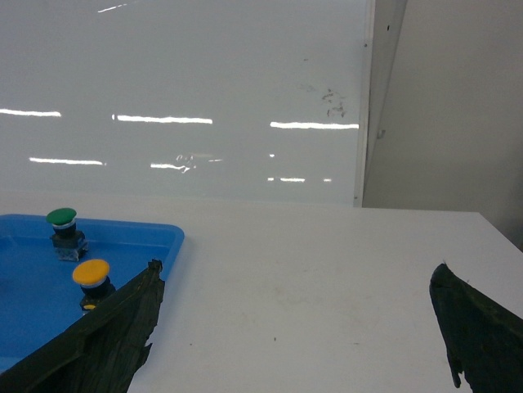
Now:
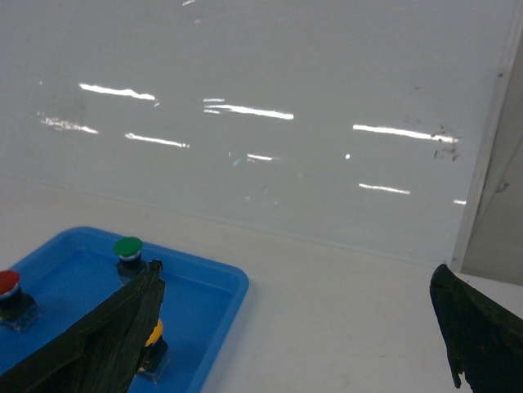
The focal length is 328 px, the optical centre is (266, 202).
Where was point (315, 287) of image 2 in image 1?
[245, 234]
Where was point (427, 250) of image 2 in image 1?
[334, 194]
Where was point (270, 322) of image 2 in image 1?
[209, 264]
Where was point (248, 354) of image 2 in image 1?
[192, 289]
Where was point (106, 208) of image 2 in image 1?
[27, 201]
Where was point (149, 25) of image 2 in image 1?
[49, 14]
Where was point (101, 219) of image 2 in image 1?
[23, 211]
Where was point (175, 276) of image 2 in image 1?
[113, 244]
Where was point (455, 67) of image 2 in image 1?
[332, 40]
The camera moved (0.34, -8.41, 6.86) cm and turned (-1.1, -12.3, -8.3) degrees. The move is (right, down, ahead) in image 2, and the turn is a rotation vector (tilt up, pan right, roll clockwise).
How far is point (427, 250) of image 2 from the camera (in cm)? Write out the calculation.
In image 1: (334, 194)
Lens distortion: small
Without the rotation = (334, 194) rotated by (1.1, 12.3, 8.3) degrees = (413, 203)
Disparity in y = 203 - 250 = -47 px
Pixels from centre = 203 - 202 = 1 px
Depth = (focal length · move down - pixels from centre · move ahead) / disparity = (328 · (-8.41) - 1 · 6.86) / (-47) = (-2758.48 - 6.86) / (-47) = -2765.34 / (-47) = 58.8 cm
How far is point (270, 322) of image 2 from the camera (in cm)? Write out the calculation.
In image 1: (209, 264)
Lens distortion: small
Without the rotation = (209, 264) rotated by (1.1, 12.3, 8.3) degrees = (272, 253)
Disparity in y = 253 - 322 = -69 px
Pixels from centre = 253 - 202 = 51 px
Depth = (focal length · move down - pixels from centre · move ahead) / disparity = (328 · (-8.41) - 51 · 6.86) / (-69) = (-2758.48 - 349.86) / (-69) = -3108.34 / (-69) = 45.0 cm
